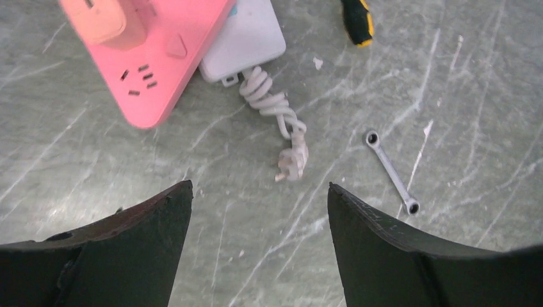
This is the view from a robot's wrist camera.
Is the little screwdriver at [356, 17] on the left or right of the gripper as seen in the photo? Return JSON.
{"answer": "right"}
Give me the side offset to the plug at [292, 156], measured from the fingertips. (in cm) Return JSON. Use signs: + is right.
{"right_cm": 2.7}
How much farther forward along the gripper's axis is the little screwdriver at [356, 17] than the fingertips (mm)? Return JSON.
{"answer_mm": 202}
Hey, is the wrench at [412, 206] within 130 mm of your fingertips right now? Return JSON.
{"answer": false}
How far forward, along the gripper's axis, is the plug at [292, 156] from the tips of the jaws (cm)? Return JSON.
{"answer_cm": 9.4}
